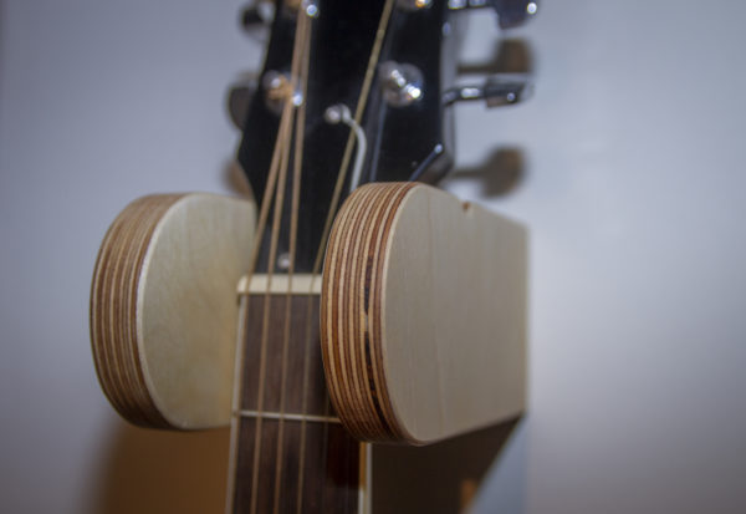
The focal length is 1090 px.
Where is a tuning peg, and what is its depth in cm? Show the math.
Pixel: (491, 92)
Endpoints: (443, 96), (532, 88)
Size in pixels = √((532 − 443)² + (96 − 88)²) = 89 px
True size ≈ 2.7 cm
Distance from the camera = focal length × true size ÷ size in pixels = 1090 × 2.7 ÷ 89 = 33.1 cm
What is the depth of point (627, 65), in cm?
36.5
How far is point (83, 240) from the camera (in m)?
0.439
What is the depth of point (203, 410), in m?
0.306
